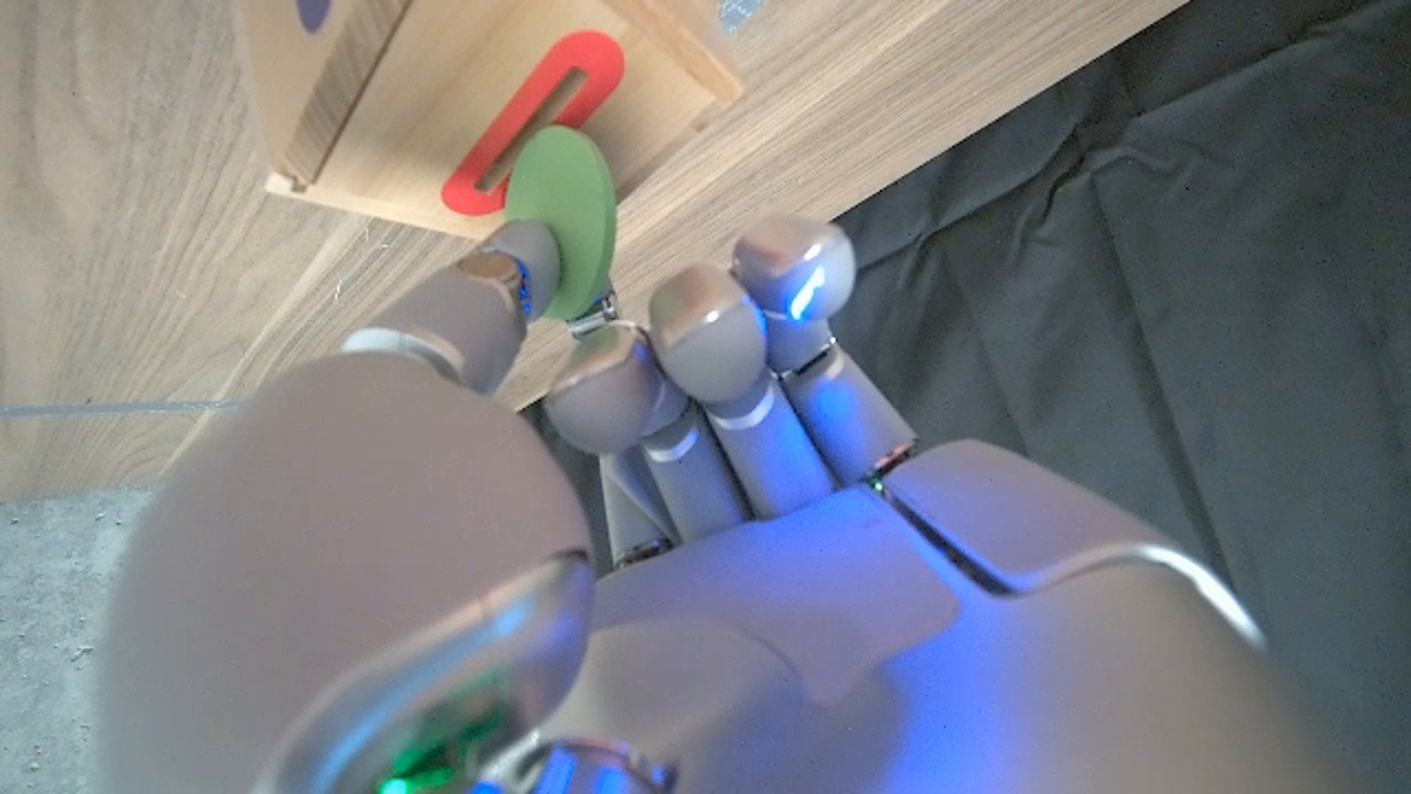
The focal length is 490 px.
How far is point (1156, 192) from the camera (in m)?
0.370
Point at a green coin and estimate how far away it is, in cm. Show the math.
Pixel: (561, 179)
Opposite edges: (533, 135), (598, 295)
Apparent size = sqrt((598 - 533)**2 + (295 - 135)**2) = 173 px
Physical size ~ 4.0 cm
Depth = focal length * physical size / apparent size = 490 * 4.0 / 173 = 11.3 cm
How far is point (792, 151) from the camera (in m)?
0.339
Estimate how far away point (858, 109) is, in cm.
31.8
